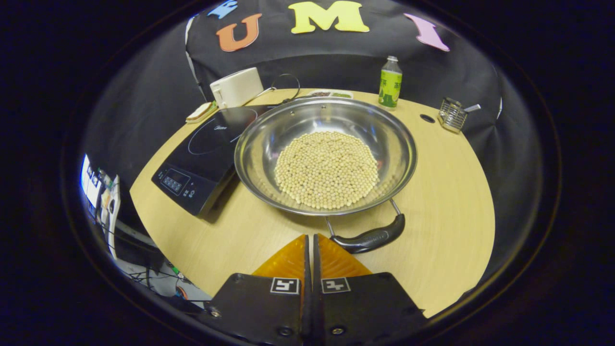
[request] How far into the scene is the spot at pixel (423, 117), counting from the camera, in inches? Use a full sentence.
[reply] The spot at pixel (423, 117) has a depth from the camera of 14.2 in.
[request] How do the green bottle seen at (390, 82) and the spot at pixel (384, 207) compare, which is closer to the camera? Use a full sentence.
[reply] Between the green bottle seen at (390, 82) and the spot at pixel (384, 207), the lens is nearest to the spot at pixel (384, 207).
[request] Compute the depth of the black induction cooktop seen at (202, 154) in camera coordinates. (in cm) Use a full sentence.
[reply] The black induction cooktop seen at (202, 154) lies at roughly 26.0 cm from the camera.
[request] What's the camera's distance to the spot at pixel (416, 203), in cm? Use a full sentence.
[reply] In this image, the depth of the spot at pixel (416, 203) is roughly 20.1 cm.
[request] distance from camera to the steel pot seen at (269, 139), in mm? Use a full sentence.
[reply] The steel pot seen at (269, 139) sits 273 mm from the camera.
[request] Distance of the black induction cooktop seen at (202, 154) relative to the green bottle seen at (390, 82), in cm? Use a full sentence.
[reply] The direct distance between the green bottle seen at (390, 82) and the black induction cooktop seen at (202, 154) works out to 51.4 cm.
